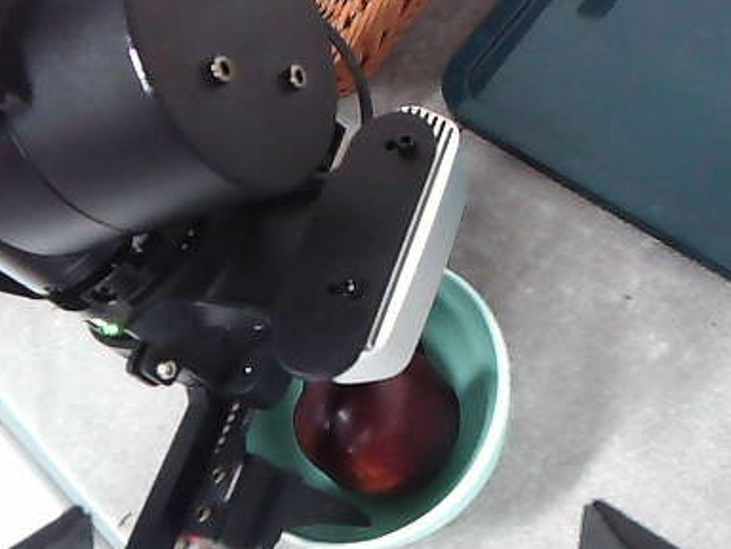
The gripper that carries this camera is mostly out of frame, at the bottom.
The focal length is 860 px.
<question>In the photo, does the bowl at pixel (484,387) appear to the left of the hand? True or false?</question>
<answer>false</answer>
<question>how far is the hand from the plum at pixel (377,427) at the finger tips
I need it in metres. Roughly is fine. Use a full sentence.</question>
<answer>Measured at the fingertips, my distance to the plum at pixel (377,427) is 0.18 m.</answer>
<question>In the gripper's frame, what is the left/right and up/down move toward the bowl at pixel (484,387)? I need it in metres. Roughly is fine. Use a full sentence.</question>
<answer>Aligning the claw with the bowl at pixel (484,387) in the gripper's frame takes 0.05 m to the right and 0.06 m down.</answer>
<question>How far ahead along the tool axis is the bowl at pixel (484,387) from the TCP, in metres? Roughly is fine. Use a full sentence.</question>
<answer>In the pointing direction, the distance still to close between the jaws and the bowl at pixel (484,387) is 0.18 m.</answer>
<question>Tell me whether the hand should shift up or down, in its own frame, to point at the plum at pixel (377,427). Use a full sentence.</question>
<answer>In the tool frame, pointing straight at the plum at pixel (377,427) requires the gripper to move down.</answer>
